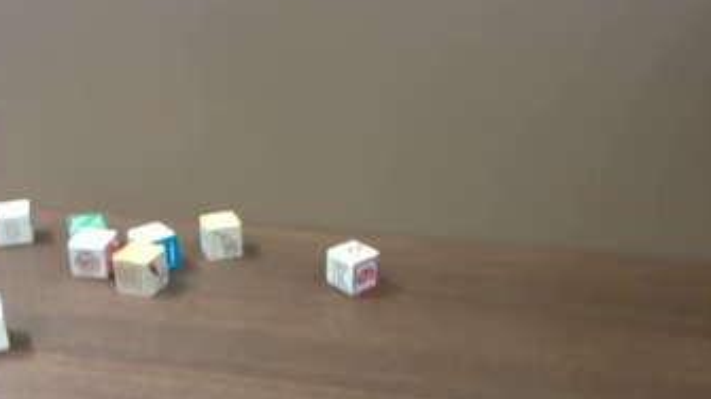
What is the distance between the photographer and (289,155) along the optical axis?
0.632 m

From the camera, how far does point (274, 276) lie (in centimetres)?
56.0

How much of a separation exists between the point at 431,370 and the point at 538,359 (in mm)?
75

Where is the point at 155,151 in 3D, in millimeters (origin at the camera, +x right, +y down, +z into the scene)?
(-187, -44, 646)

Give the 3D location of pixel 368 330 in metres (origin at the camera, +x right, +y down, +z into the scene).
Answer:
(0.009, 0.093, 0.488)

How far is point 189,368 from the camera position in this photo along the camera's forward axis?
43.7 centimetres

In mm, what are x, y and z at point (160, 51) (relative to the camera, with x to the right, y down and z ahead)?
(-172, -129, 611)

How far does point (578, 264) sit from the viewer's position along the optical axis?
23.72 inches

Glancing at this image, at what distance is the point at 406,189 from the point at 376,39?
0.446 feet

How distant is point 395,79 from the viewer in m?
0.597

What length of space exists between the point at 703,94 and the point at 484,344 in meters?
0.287

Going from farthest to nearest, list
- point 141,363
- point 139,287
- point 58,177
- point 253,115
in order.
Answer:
point 58,177, point 253,115, point 139,287, point 141,363

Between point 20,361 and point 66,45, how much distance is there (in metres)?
0.307

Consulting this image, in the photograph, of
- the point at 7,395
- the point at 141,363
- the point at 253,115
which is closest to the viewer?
the point at 7,395

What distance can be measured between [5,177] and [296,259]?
0.317 m

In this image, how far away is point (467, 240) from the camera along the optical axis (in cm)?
63.8

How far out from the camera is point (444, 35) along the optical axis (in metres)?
0.580

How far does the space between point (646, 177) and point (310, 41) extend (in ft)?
1.024

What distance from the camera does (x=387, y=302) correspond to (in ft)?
1.724

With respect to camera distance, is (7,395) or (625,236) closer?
(7,395)

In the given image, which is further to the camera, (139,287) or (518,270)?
(518,270)

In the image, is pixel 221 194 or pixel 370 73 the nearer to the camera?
pixel 370 73

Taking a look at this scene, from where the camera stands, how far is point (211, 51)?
0.607m
